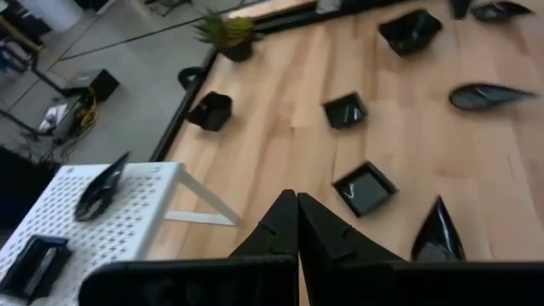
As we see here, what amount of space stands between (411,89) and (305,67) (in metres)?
0.220

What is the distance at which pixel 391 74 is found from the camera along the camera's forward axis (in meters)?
0.473

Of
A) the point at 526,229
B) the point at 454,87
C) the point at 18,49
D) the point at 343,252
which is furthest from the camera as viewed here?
the point at 18,49

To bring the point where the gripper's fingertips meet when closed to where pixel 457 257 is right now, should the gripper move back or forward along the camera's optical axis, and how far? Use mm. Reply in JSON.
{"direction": "forward", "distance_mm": 170}

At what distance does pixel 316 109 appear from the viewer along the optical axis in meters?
0.493

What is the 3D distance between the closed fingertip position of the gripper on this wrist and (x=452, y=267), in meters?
0.075

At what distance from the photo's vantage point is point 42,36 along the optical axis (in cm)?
496.4

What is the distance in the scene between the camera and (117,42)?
3.800 meters

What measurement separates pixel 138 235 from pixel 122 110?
2794mm

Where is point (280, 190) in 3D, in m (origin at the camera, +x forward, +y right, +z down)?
(0.423, 0.009, 0.054)

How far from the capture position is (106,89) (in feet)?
9.621

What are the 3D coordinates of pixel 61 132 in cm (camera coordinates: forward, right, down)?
(273.5, -213.7, -23.5)

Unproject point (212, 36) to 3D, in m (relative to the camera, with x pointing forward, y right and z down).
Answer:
(0.633, -0.144, -0.274)

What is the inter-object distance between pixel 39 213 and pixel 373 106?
502 mm

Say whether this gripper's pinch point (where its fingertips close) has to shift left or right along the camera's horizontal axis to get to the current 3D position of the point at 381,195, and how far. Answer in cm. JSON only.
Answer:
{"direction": "right", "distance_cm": 12.6}

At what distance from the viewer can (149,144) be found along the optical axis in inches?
85.24

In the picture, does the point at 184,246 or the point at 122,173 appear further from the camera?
the point at 184,246

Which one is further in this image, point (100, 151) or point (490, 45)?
point (100, 151)

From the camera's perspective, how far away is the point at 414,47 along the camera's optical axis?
47.0cm

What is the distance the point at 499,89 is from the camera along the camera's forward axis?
360mm

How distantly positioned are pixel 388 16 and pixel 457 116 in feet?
0.981

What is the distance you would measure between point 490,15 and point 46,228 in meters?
0.721

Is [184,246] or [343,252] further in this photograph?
[184,246]

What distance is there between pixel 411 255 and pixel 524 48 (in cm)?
36.2

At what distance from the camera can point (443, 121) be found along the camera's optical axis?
1.264ft

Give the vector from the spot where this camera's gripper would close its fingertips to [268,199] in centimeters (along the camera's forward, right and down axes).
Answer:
(31.2, -2.0, 4.8)

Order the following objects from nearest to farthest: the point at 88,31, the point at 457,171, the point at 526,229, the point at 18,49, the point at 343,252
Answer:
the point at 343,252 < the point at 526,229 < the point at 457,171 < the point at 18,49 < the point at 88,31
